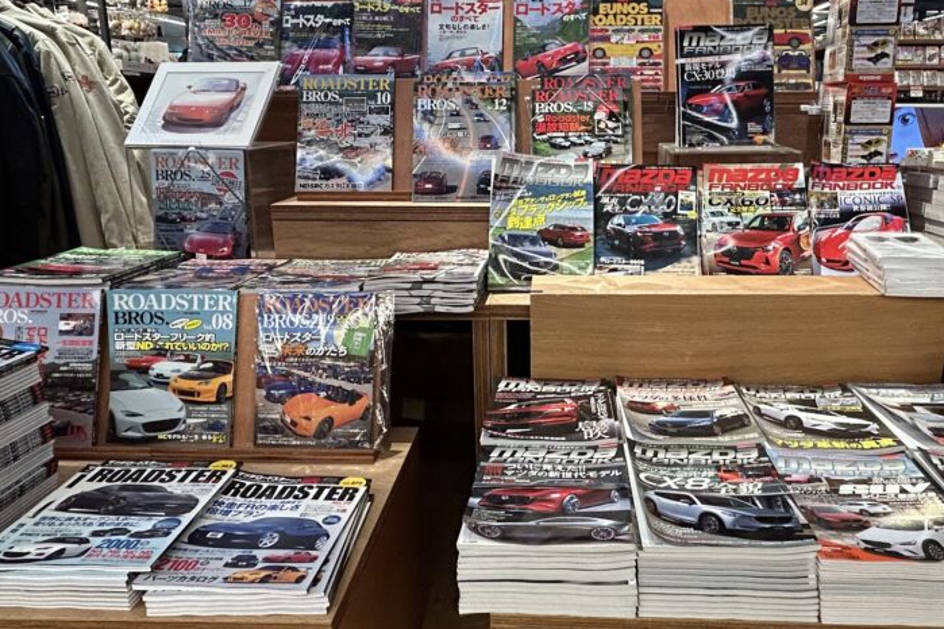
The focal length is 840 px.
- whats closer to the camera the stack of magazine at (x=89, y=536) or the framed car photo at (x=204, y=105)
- It's the stack of magazine.
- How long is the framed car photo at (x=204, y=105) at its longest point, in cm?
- 30.8 centimeters end to end.
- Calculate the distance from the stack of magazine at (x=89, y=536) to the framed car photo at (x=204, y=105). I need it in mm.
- Best guess: 913 millimeters.
